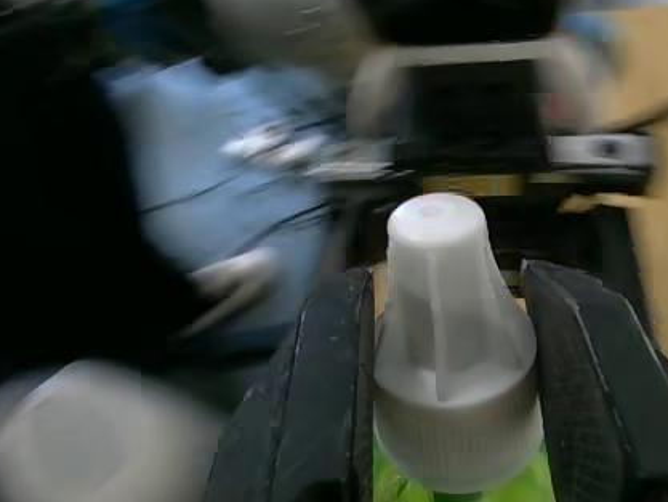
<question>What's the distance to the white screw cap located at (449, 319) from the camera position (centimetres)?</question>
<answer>About 8.3 centimetres.</answer>
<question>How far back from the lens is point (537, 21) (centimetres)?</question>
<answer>About 11.9 centimetres.</answer>
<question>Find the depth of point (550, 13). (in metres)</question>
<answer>About 0.116 metres.</answer>
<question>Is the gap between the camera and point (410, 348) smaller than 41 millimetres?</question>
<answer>No.</answer>
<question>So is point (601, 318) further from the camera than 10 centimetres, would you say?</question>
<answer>No.</answer>
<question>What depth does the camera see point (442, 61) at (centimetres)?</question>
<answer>About 14.0 centimetres.</answer>
